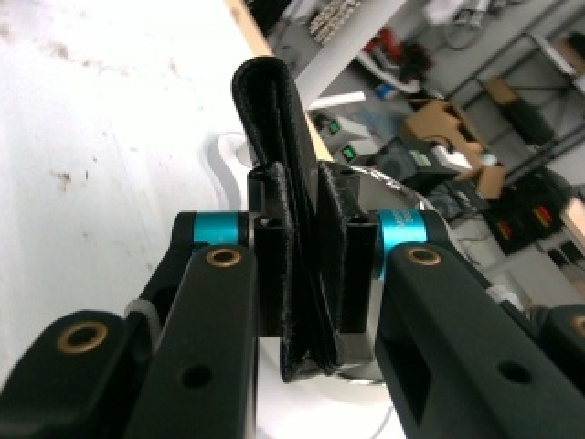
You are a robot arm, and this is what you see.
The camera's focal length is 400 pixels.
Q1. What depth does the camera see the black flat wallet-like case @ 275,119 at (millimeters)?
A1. 116 millimeters

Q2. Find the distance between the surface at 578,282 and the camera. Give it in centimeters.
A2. 150.9 centimeters

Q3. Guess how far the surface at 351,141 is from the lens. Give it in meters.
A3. 1.778 meters

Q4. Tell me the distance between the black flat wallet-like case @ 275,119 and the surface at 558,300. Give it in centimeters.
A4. 175.5 centimeters

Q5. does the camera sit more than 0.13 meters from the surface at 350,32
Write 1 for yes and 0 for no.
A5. 1

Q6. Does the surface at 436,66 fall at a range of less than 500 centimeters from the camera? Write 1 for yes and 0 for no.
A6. 1

